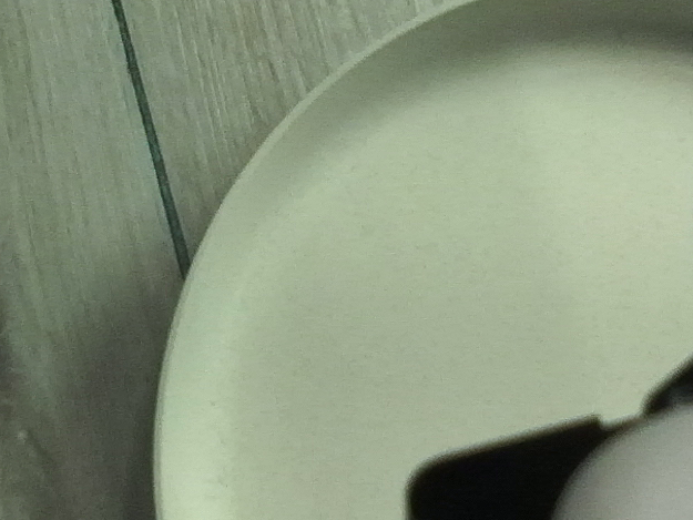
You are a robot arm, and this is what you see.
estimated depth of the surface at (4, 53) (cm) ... 34.5
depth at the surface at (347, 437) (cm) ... 32.8
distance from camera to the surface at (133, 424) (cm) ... 33.3
